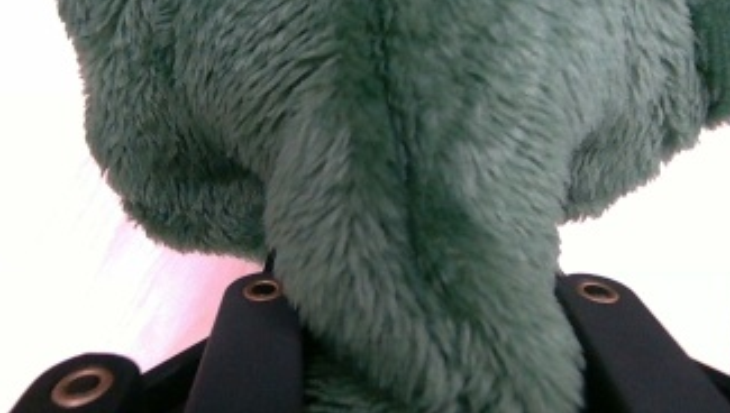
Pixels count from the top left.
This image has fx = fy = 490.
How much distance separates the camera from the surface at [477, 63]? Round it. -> Roughly 7 cm.
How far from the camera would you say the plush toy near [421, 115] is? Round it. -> It's 7 cm away.
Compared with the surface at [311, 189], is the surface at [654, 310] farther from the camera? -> yes
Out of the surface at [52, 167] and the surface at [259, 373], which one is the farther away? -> Farther: the surface at [52, 167]
